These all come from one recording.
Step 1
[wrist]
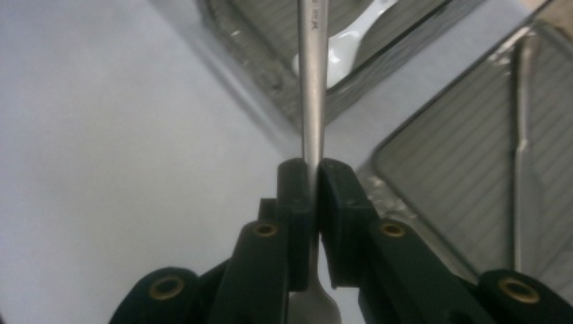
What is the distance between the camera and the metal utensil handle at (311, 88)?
8.7 centimeters

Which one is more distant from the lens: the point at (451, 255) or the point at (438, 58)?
the point at (438, 58)

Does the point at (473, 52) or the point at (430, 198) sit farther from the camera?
the point at (473, 52)

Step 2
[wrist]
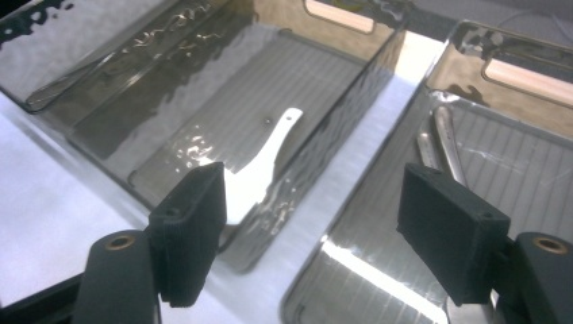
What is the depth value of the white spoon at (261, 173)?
25.0 centimeters

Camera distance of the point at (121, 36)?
38.6 centimeters

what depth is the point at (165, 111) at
27.5 centimeters

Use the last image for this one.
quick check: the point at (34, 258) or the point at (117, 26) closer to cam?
the point at (34, 258)

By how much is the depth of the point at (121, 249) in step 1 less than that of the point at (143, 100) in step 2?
3.5 centimeters

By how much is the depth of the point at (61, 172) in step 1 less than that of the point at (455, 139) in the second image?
4.1 centimeters

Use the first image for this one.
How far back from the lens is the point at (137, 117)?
24.0 centimeters

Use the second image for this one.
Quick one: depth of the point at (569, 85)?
22.8 centimeters

